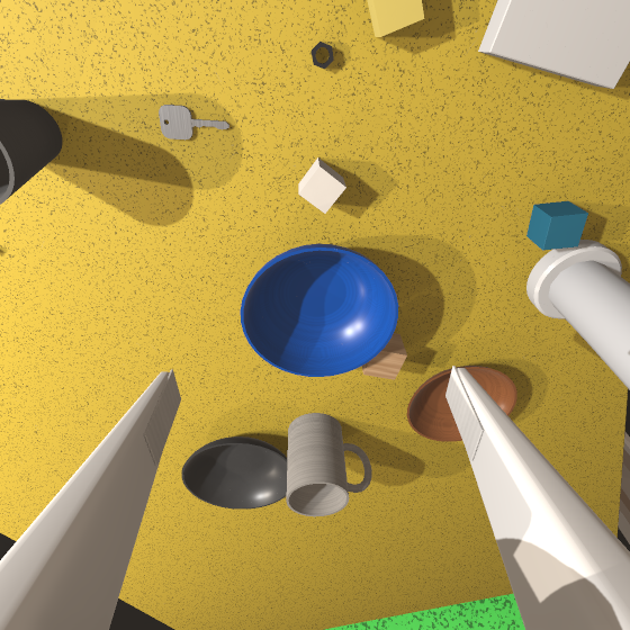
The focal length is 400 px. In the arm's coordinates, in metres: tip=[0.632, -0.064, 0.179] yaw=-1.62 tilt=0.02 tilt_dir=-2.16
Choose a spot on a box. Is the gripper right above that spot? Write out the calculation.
Box: at (563, 37)
Spot straight below the gripper: (305, 189)
Error right in the image: about 0.192 m
Error up in the image: about 0.107 m
Image right, in the arm's axes = (cos(yaw), sin(yaw)) = (cos(-1.62), sin(-1.62)) = (-0.049, -0.999)
Image up, in the arm's axes = (-sin(yaw), cos(yaw)) = (0.999, -0.049)
Move = error right * image right + error up * image up = 0.192 * (-0.049, -0.999) + 0.107 * (0.999, -0.049) = (0.097, -0.197) m
Target = tip + move = (0.632, -0.064) + (0.097, -0.197) = (0.729, -0.261) m
Length of the move = sqrt(0.097^2 + (-0.197)^2) = 0.220 m
Lined up (within 0.02 m)? 0.220 >= 0.02, so no
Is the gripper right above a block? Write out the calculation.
Block: at (321, 186)
Spot straight below the gripper: (305, 189)
Error right in the image: about 0.014 m
Error up in the image: about 0.003 m
Image right, in the arm's axes = (cos(yaw), sin(yaw)) = (cos(-1.62), sin(-1.62)) = (-0.049, -0.999)
Image up, in the arm's axes = (-sin(yaw), cos(yaw)) = (0.999, -0.049)
Move = error right * image right + error up * image up = 0.014 * (-0.049, -0.999) + 0.003 * (0.999, -0.049) = (0.002, -0.014) m
Target = tip + move = (0.632, -0.064) + (0.002, -0.014) = (0.634, -0.078) m
Length of the move = sqrt(0.002^2 + (-0.014)^2) = 0.014 m
Lined up (within 0.02 m)? 0.014 < 0.02, so yes
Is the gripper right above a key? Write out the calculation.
Key: at (182, 122)
Spot straight below the gripper: (305, 189)
Error right in the image: about -0.103 m
Error up in the image: about 0.050 m
Image right, in the arm's axes = (cos(yaw), sin(yaw)) = (cos(-1.62), sin(-1.62)) = (-0.049, -0.999)
Image up, in the arm's axes = (-sin(yaw), cos(yaw)) = (0.999, -0.049)
Move = error right * image right + error up * image up = -0.103 * (-0.049, -0.999) + 0.050 * (0.999, -0.049) = (0.055, 0.100) m
Target = tip + move = (0.632, -0.064) + (0.055, 0.100) = (0.687, 0.036) m
Length of the move = sqrt(0.055^2 + 0.100^2) = 0.114 m
Lined up (within 0.02 m)? 0.114 >= 0.02, so no
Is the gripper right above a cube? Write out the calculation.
Cube: at (387, 360)
Spot straight below the gripper: (305, 189)
Error right in the image: about 0.090 m
Error up in the image: about -0.193 m
Image right, in the arm's axes = (cos(yaw), sin(yaw)) = (cos(-1.62), sin(-1.62)) = (-0.049, -0.999)
Image up, in the arm's axes = (-sin(yaw), cos(yaw)) = (0.999, -0.049)
Move = error right * image right + error up * image up = 0.090 * (-0.049, -0.999) + (-0.193) * (0.999, -0.049) = (-0.197, -0.080) m
Target = tip + move = (0.632, -0.064) + (-0.197, -0.080) = (0.435, -0.144) m
Length of the move = sqrt((-0.197)^2 + (-0.080)^2) = 0.213 m
Lined up (within 0.02 m)? 0.213 >= 0.02, so no
